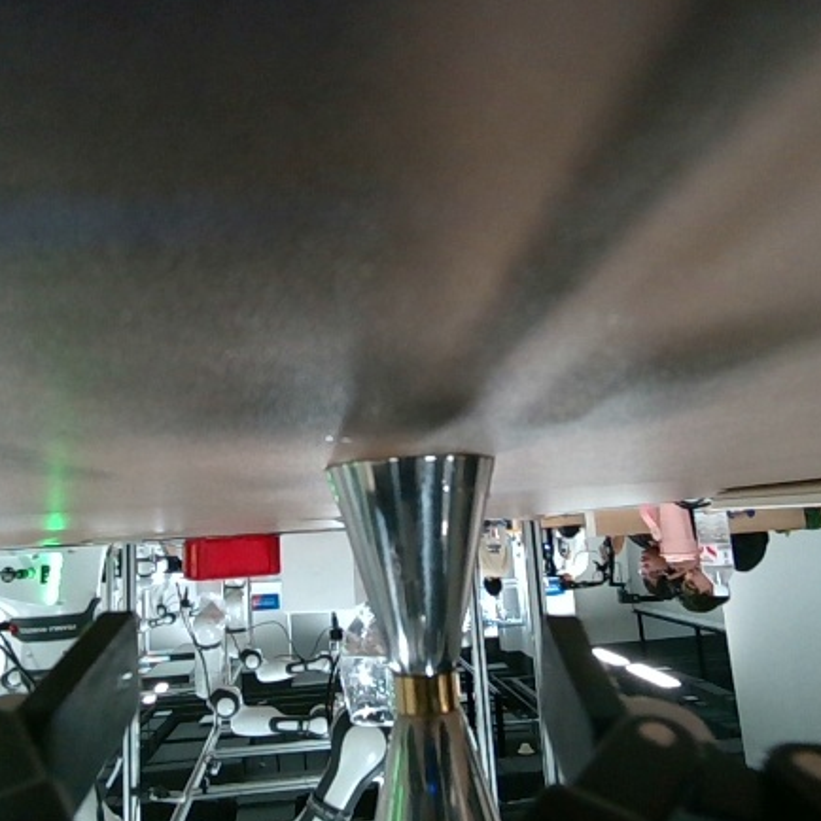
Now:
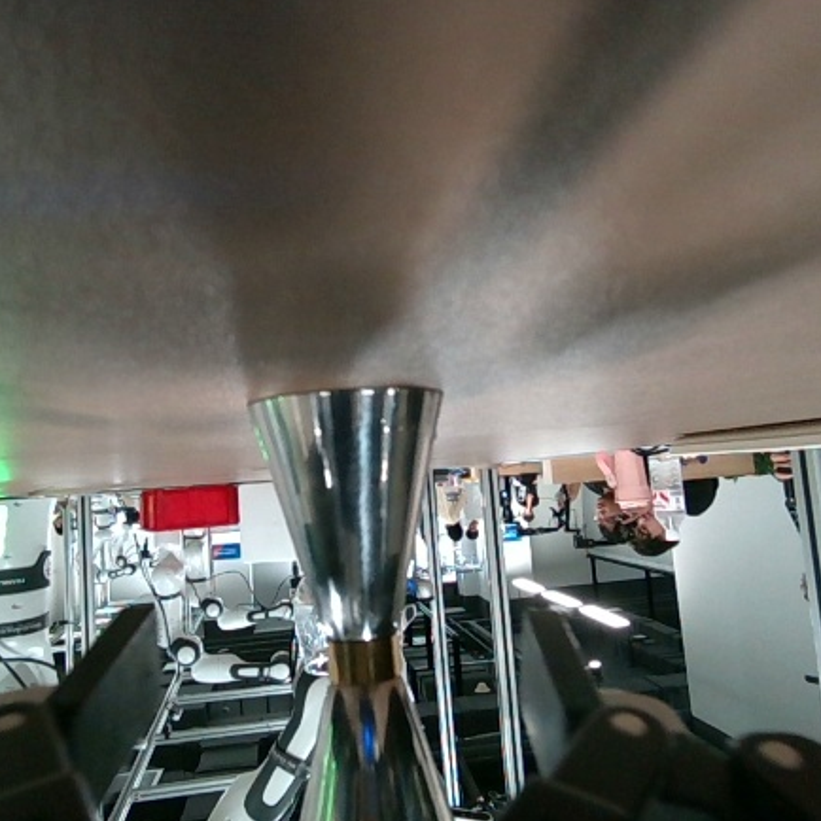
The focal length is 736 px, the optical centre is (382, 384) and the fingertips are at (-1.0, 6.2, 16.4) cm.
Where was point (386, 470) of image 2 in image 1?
[446, 526]
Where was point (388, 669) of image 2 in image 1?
[448, 703]
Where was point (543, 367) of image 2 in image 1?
[582, 432]
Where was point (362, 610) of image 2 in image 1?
[425, 648]
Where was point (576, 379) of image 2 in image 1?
[612, 441]
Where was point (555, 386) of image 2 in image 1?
[593, 448]
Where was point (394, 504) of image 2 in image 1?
[453, 556]
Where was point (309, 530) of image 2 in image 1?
[380, 578]
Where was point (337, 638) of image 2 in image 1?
[404, 673]
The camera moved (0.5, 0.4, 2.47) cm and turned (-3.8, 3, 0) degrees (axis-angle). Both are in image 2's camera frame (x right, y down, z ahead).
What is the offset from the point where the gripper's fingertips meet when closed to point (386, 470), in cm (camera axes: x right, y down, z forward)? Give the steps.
Match in image 1: (446, 526)
Lens distortion: small
Without the rotation = (446, 526) rotated by (3.8, -3, 0) degrees = (407, 476)
Shift in x = 407 - 386 = 21 px
Pixels from centre = 407 - 382 = 25 px
Depth = (focal length * move right - pixels from centre * move ahead) / shift = (736 * 0.5 - 25 * 2.47) / 21 = (368 - 61.75) / 21 = 306.25 / 21 = 14.6 cm
Right of the camera = (x - centre x) * depth / focal length = (386 - 382) * 14.6 / 736 = 0.1 cm
Down from the camera = (y - centre y) * depth / focal length = (470 - 384) * 14.6 / 736 = 1.7 cm
From the fingertips = (right, down, depth) - fingertips = (0.1, 1.7, 14.6) - (-1.0, 6.2, 16.4) = (1.1, -4.5, -1.8) cm
Would closing now pinch that exact spot? no
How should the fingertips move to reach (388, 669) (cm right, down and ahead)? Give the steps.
Match in image 1: (448, 703)
Lens distortion: small
Without the rotation = (448, 703) rotated by (3.8, -3, 0) degrees = (408, 646)
Shift in y = 646 - 669 = -23 px
Pixels from centre = 646 - 384 = 262 px
Depth = (focal length * move down - pixels from centre * move ahead) / shift = (736 * 0.4 - 262 * 2.47) / (-23) = (294.4 - 647.14) / (-23) = -352.74 / (-23) = 15.3 cm
Right of the camera = (x - centre x) * depth / focal length = (388 - 382) * 15.3 / 736 = 0.1 cm
Down from the camera = (y - centre y) * depth / focal length = (669 - 384) * 15.3 / 736 = 5.9 cm
From the fingertips = (right, down, depth) - fingertips = (0.1, 5.9, 15.3) - (-1.0, 6.2, 16.4) = (1.1, -0.3, -1.1) cm
Would closing now pinch that exact spot? yes
